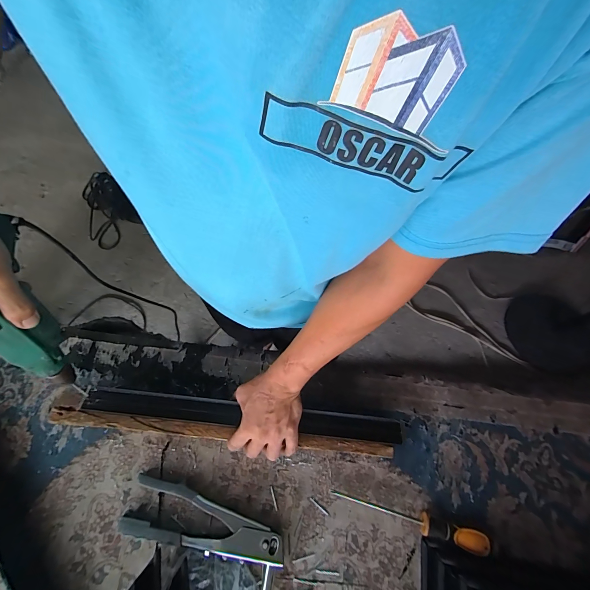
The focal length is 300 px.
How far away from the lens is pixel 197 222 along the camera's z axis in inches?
10.29

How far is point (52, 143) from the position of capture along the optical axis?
157.9 centimetres

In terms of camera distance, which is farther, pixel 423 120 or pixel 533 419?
pixel 533 419

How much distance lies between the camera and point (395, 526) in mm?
459

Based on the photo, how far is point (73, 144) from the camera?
1573mm

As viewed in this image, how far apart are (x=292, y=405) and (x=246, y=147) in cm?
36.7

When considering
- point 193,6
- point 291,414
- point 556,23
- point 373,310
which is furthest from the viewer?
point 291,414

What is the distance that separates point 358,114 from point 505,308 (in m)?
1.669

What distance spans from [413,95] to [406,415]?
1.681ft

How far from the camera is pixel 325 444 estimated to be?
0.465 metres

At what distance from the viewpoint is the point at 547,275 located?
1.486 metres

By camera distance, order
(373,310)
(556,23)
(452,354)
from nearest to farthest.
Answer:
(556,23), (373,310), (452,354)

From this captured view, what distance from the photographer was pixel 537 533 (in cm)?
45.1

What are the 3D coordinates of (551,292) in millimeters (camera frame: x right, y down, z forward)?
(1286, -13, 1490)

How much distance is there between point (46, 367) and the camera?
1.209ft

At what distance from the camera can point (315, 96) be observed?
14.6 cm

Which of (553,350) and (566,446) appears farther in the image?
(553,350)

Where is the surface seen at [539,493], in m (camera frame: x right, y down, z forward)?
(0.396, 0.322, 0.481)

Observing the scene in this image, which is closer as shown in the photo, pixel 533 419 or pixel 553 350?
pixel 533 419

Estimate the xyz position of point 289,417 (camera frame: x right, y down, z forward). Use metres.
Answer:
(-0.009, 0.182, 0.442)

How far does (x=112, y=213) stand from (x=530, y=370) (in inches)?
85.41

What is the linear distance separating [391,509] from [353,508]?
61 millimetres

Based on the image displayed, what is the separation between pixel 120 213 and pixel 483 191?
1.827 metres
